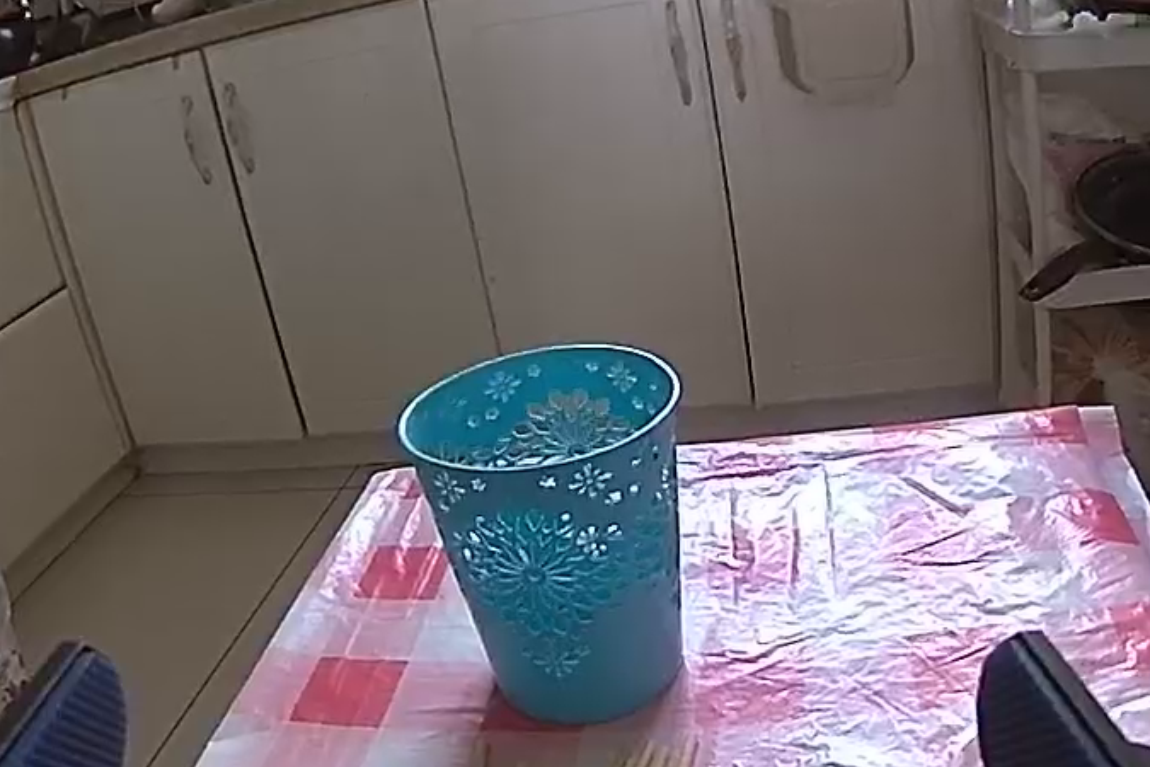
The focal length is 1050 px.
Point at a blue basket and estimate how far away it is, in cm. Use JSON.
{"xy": [595, 544], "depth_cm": 45.9}
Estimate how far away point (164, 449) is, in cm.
182.8
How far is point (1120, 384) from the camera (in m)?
1.12
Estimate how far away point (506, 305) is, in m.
1.57
